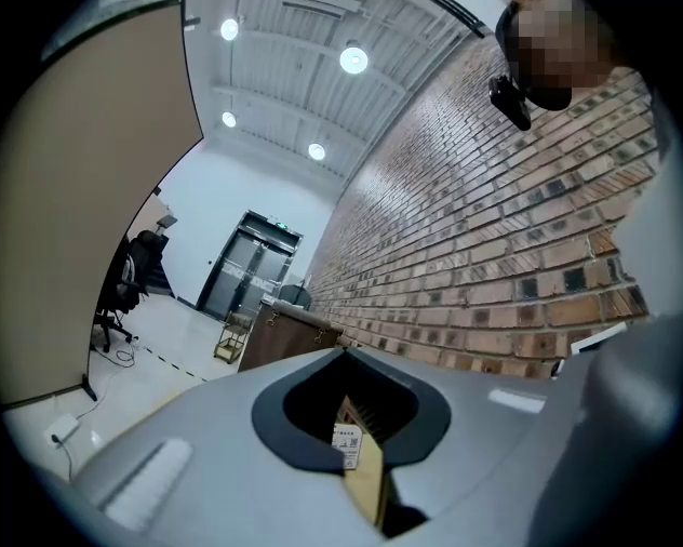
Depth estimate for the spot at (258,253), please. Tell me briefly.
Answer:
Estimated at 439cm.
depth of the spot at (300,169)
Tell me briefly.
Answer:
It's 511cm away.
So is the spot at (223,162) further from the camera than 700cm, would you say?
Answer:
no
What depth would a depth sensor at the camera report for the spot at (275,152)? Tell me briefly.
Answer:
Looks like 479cm.
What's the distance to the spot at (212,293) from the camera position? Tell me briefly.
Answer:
Looks like 373cm.
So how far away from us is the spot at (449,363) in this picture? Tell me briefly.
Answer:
Estimated at 36cm.
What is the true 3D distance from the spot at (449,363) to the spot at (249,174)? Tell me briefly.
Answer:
Close to 624cm.
